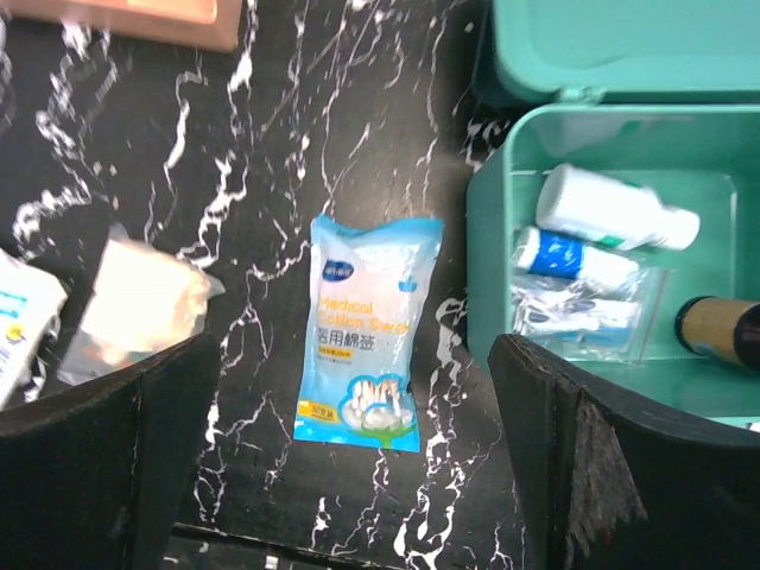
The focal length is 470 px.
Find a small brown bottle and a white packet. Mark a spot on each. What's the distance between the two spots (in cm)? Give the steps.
Small brown bottle: at (716, 327), depth ≈ 31.6 cm
White packet: at (32, 297), depth ≈ 32.7 cm
Offset across the image ≈ 47.6 cm
Depth offset = 32.7 - 31.6 = 1.1 cm
Straight-line distance = √(offset across the image² + depth offset²) = √(47.6² + 1.1²) = 47.6 cm
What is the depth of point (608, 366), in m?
0.342
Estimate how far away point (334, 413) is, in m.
0.340
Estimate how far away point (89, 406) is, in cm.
8.3
